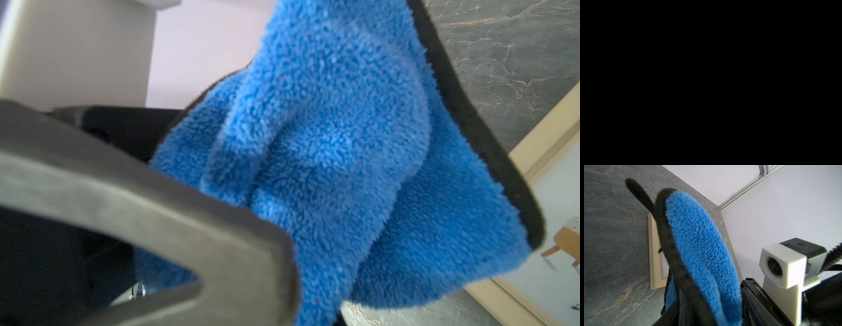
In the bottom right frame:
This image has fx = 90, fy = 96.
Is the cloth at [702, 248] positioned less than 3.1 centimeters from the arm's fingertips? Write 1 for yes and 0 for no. 0
